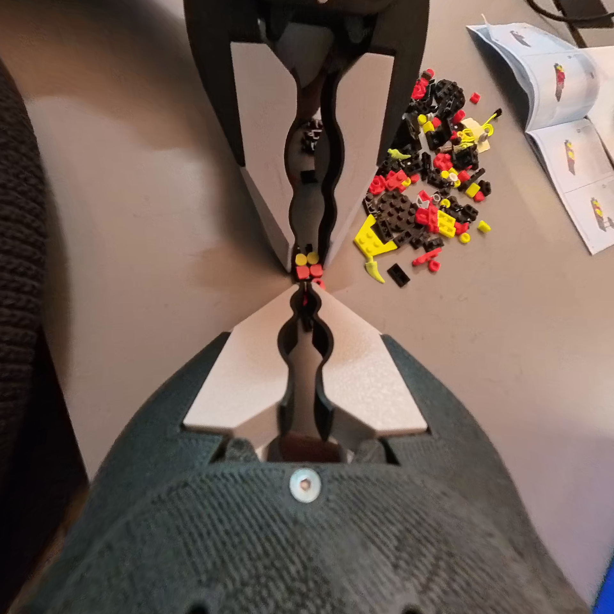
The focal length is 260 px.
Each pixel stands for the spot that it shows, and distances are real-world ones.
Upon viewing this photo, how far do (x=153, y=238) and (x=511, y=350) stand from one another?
26.1 centimetres

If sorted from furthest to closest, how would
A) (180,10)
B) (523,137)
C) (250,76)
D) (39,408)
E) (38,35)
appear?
(523,137) → (180,10) → (38,35) → (39,408) → (250,76)

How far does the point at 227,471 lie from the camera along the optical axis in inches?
2.04

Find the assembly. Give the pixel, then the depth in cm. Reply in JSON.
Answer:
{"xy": [309, 265], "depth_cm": 16.4}

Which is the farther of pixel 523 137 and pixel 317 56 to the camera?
pixel 523 137

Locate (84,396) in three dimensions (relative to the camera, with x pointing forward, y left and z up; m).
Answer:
(0.126, 0.109, -0.044)

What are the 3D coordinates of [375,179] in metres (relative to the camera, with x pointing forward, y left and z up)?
(0.193, -0.051, 0.095)

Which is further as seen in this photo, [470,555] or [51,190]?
[51,190]

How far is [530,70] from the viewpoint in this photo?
0.24 m

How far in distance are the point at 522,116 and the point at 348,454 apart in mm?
356

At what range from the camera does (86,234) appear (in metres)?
0.14

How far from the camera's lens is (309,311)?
13.1 centimetres

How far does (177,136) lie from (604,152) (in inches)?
16.86

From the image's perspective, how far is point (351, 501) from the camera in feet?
0.16

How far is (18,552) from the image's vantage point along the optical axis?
4.41 inches

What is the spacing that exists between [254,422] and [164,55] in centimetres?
24.1

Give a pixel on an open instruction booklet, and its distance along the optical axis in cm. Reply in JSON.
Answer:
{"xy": [564, 116], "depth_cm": 26.6}

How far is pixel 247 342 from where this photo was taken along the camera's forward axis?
9.0 centimetres

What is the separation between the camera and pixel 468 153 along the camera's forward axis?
0.22 meters
